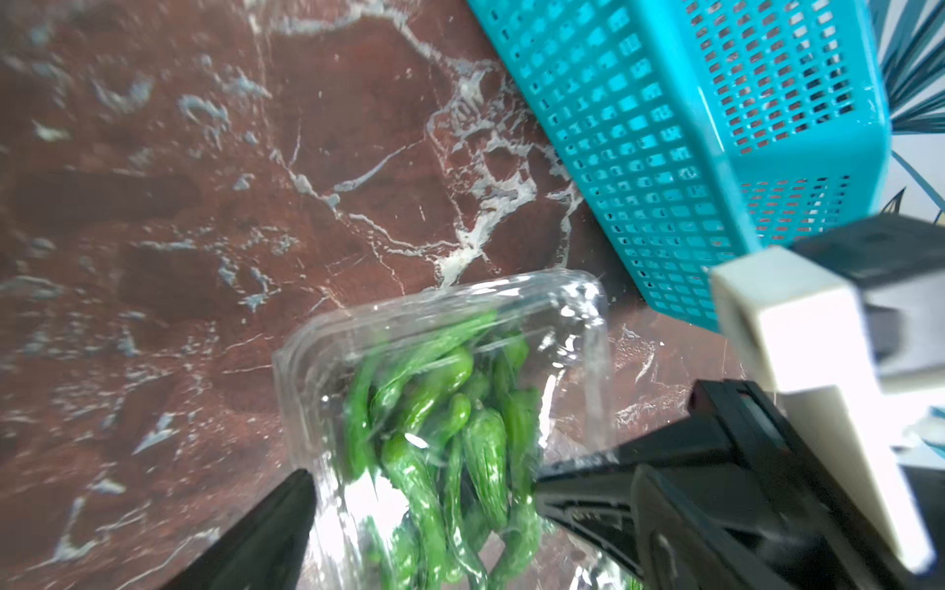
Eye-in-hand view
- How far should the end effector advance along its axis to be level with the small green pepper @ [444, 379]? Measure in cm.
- Roughly 6.3 centimeters
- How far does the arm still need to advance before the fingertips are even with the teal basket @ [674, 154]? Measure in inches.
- Roughly 4.5 inches
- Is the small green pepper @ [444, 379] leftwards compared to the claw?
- Yes
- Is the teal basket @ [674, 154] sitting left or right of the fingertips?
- Right
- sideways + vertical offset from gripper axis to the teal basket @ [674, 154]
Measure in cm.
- 10.1 centimeters to the right / 7.2 centimeters up
